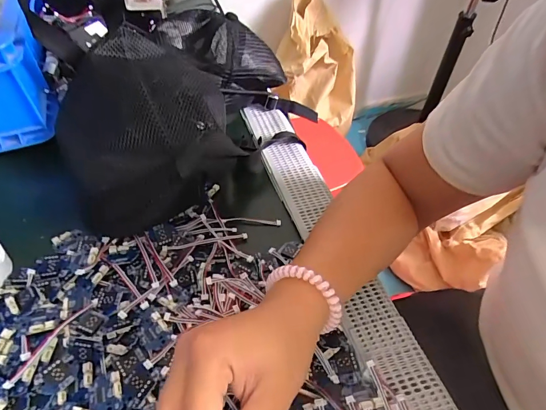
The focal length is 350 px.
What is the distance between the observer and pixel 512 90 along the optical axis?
22.5 centimetres

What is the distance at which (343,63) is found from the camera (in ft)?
4.369

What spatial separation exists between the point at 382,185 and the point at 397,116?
1.558 meters

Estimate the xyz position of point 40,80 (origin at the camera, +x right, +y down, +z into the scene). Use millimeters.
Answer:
(-297, -158, 429)

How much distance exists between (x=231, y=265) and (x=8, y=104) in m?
0.299

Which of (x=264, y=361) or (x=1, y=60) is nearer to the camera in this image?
(x=264, y=361)

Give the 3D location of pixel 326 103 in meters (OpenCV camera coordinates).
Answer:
(0.192, -0.368, 1.307)

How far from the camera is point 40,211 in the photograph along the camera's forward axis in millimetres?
350

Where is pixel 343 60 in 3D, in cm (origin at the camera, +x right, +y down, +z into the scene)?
(25.5, -53.0, 132.6)

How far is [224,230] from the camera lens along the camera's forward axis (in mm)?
353

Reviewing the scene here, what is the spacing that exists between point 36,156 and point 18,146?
0.088ft

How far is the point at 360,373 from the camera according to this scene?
0.272m

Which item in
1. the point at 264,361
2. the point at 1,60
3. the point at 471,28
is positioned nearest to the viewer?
the point at 264,361

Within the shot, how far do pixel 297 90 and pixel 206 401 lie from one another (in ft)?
3.694

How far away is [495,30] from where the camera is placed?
4.136 feet

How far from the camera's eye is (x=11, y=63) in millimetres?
335

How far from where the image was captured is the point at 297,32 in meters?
1.206

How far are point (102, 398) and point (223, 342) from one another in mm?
130

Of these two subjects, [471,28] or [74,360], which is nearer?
[74,360]

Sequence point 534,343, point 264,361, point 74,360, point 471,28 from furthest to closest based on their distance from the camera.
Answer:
point 471,28 > point 74,360 > point 534,343 > point 264,361

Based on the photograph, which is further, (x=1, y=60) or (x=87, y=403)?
(x=1, y=60)

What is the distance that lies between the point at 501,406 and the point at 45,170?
19.37 inches

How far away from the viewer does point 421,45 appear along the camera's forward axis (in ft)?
5.582
